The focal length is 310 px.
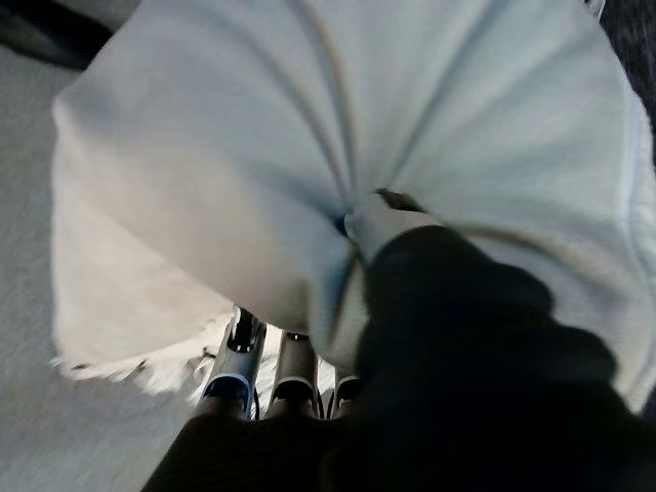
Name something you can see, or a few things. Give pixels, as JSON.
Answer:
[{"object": "cushion", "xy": [204, 154]}]

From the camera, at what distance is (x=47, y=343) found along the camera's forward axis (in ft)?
0.91

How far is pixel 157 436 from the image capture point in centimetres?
29.6
